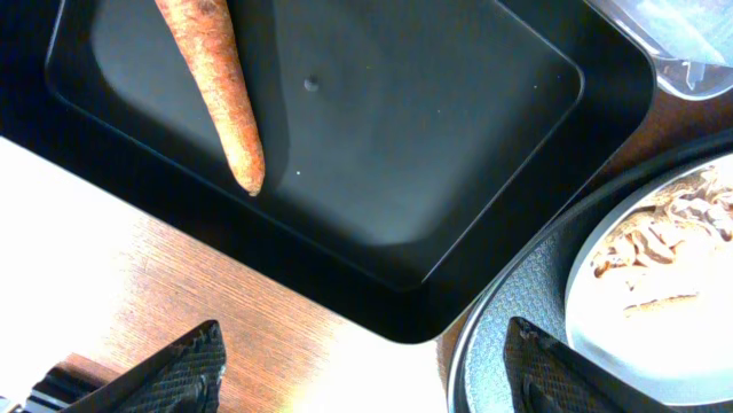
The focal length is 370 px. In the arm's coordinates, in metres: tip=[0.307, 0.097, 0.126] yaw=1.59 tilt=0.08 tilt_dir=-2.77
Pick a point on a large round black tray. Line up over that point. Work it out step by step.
Large round black tray: pixel (483, 373)
Going straight down, the gripper lands at: (372, 180)
Gap right in the image: about 0.083 m
Gap up in the image: about -0.148 m
Image right, in the arm's axes = (cos(yaw), sin(yaw)) = (cos(1.59), sin(1.59)) = (-0.019, 1.000)
Image up, in the arm's axes = (-sin(yaw), cos(yaw)) = (-1.000, -0.019)
Move = gap right * image right + gap up * image up = 0.083 * (-0.019, 1.000) + (-0.148) * (-1.000, -0.019) = (0.146, 0.086) m
Goal = tip + move = (0.307, 0.097) + (0.146, 0.086) = (0.453, 0.183) m
Length of the move = sqrt(0.146^2 + 0.086^2) = 0.169 m
Lined up to begin with (within 0.02 m)? 0.169 >= 0.02, so no
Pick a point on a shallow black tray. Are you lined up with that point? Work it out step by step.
Shallow black tray: pixel (378, 149)
Going straight down, the gripper lands at: (372, 180)
Gap right in the image: about 0.002 m
Gap up in the image: about 0.018 m
Image right, in the arm's axes = (cos(yaw), sin(yaw)) = (cos(1.59), sin(1.59)) = (-0.019, 1.000)
Image up, in the arm's axes = (-sin(yaw), cos(yaw)) = (-1.000, -0.019)
Move = gap right * image right + gap up * image up = 0.002 * (-0.019, 1.000) + 0.018 * (-1.000, -0.019) = (-0.018, 0.002) m
Goal = tip + move = (0.307, 0.097) + (-0.018, 0.002) = (0.289, 0.099) m
Length of the move = sqrt((-0.018)^2 + 0.002^2) = 0.018 m
Lined up (within 0.02 m)? 0.018 < 0.02, so yes
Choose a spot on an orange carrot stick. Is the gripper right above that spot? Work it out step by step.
Orange carrot stick: pixel (218, 93)
Going straight down, the gripper lands at: (372, 180)
Gap right in the image: about -0.074 m
Gap up in the image: about 0.050 m
Image right, in the arm's axes = (cos(yaw), sin(yaw)) = (cos(1.59), sin(1.59)) = (-0.019, 1.000)
Image up, in the arm's axes = (-sin(yaw), cos(yaw)) = (-1.000, -0.019)
Move = gap right * image right + gap up * image up = -0.074 * (-0.019, 1.000) + 0.050 * (-1.000, -0.019) = (-0.049, -0.075) m
Goal = tip + move = (0.307, 0.097) + (-0.049, -0.075) = (0.258, 0.022) m
Length of the move = sqrt((-0.049)^2 + (-0.075)^2) = 0.090 m
Lined up (within 0.02 m)? 0.090 >= 0.02, so no
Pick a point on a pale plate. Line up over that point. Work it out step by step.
Pale plate: pixel (687, 333)
Going straight down, the gripper lands at: (372, 180)
Gap right in the image: about 0.220 m
Gap up in the image: about -0.108 m
Image right, in the arm's axes = (cos(yaw), sin(yaw)) = (cos(1.59), sin(1.59)) = (-0.019, 1.000)
Image up, in the arm's axes = (-sin(yaw), cos(yaw)) = (-1.000, -0.019)
Move = gap right * image right + gap up * image up = 0.220 * (-0.019, 1.000) + (-0.108) * (-1.000, -0.019) = (0.104, 0.222) m
Goal = tip + move = (0.307, 0.097) + (0.104, 0.222) = (0.411, 0.319) m
Length of the move = sqrt(0.104^2 + 0.222^2) = 0.245 m
Lined up to begin with (within 0.02 m)? 0.245 >= 0.02, so no
